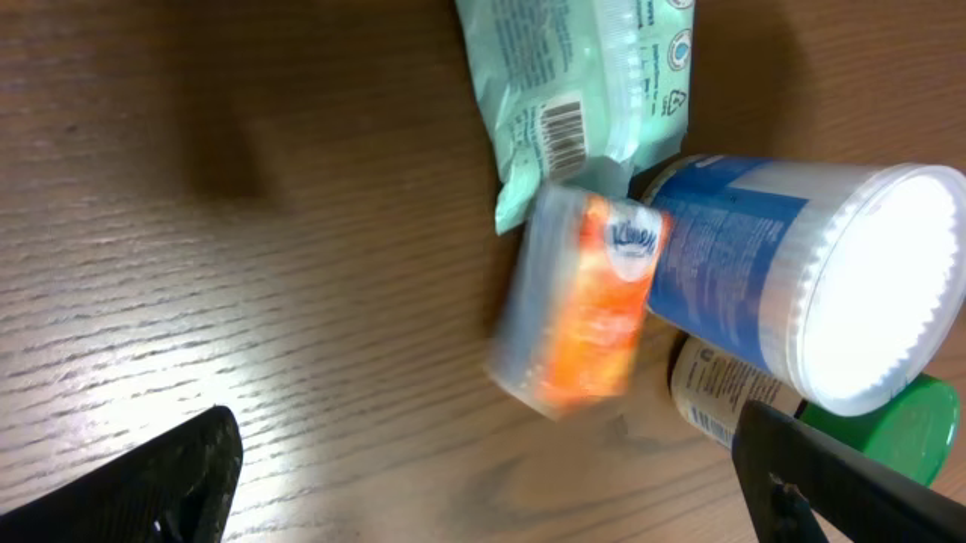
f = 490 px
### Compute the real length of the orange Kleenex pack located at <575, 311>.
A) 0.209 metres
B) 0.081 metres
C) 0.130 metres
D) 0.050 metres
B

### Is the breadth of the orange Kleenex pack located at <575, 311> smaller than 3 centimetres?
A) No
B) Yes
A

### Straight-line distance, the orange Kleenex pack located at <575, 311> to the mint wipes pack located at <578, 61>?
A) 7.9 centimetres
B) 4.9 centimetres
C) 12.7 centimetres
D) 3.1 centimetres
A

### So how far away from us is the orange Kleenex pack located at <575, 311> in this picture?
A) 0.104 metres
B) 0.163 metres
B

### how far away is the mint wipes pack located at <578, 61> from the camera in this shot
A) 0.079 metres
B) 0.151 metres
B

